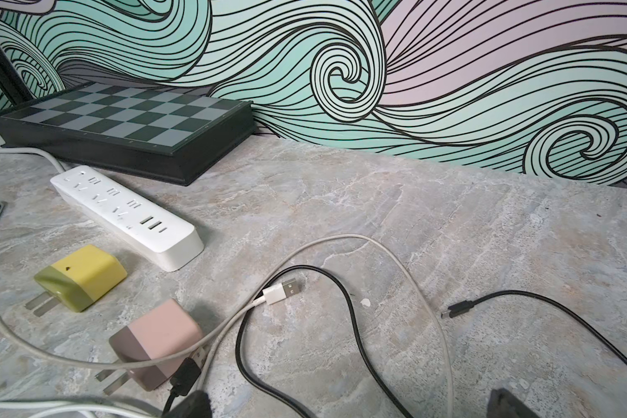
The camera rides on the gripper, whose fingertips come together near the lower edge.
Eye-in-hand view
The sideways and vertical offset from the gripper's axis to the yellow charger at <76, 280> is 21.9 centimeters left and 3.8 centimeters down.
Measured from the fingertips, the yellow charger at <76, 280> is 25.6 centimeters away.
